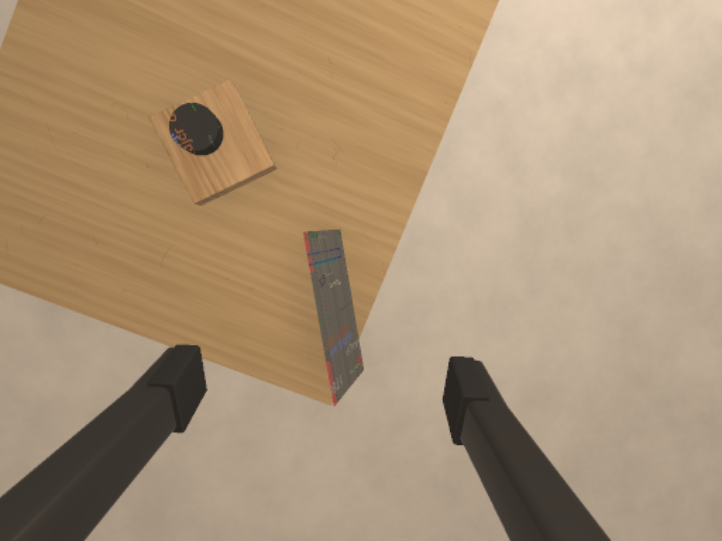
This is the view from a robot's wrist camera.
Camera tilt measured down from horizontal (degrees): 84
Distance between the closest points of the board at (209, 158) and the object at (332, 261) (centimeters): 6
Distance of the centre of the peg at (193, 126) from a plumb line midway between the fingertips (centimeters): 16
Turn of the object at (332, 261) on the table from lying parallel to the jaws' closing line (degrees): 78
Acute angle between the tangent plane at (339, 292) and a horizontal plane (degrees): 68
